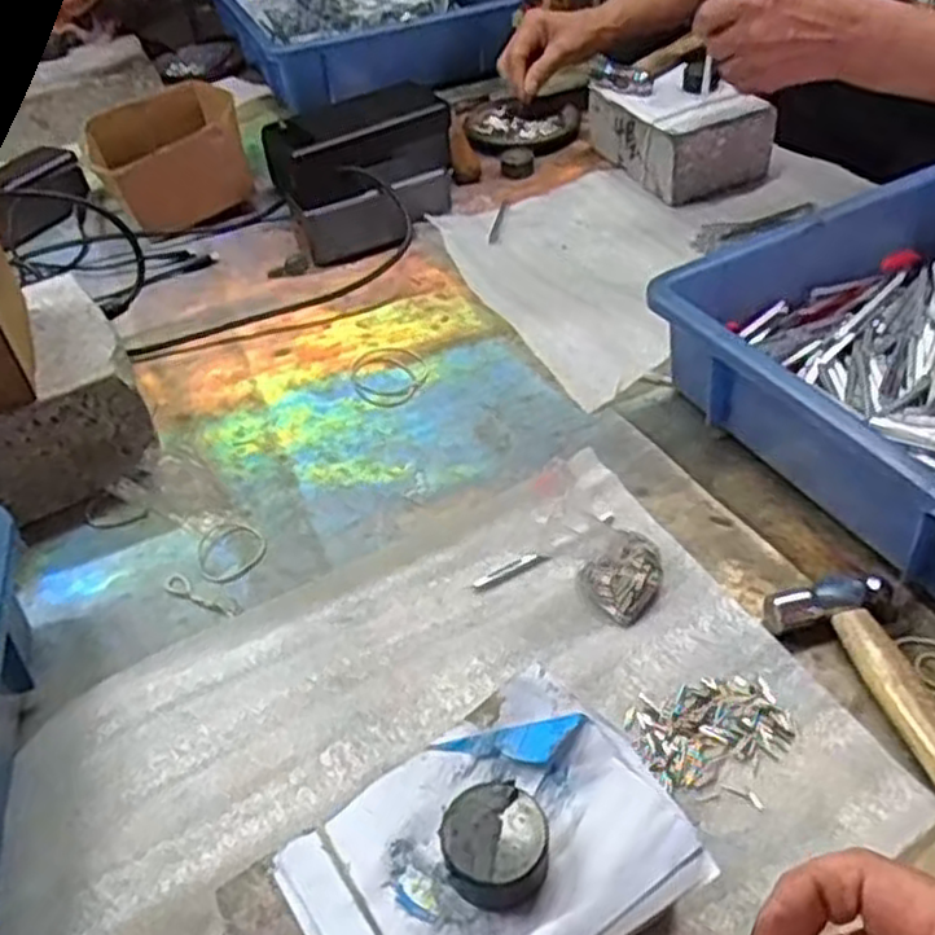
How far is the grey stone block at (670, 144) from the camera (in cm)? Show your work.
Edge pixels: (589, 135), (775, 135)
Real span ≈ 16.7 cm
Span in the image = 775 - 589 = 186 px
Focal length ≈ 910 px
Distance = focal length · real span / span in the image = 910 · 16.7 / 186 = 81.7 cm
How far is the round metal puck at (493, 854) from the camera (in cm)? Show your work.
Edge pixels: (493, 780), (493, 912)
Real span ≈ 4.8 cm
Span in the image = 912 - 780 = 132 px
Distance = focal length · real span / span in the image = 910 · 4.8 / 132 = 33.1 cm
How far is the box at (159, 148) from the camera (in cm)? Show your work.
Edge pixels: (91, 168), (236, 113)
Real span ≈ 14.4 cm
Span in the image = √((236 - 91)² + (168 - 113)²) = 155 px
Distance = focal length · real span / span in the image = 910 · 14.4 / 155 = 84.5 cm
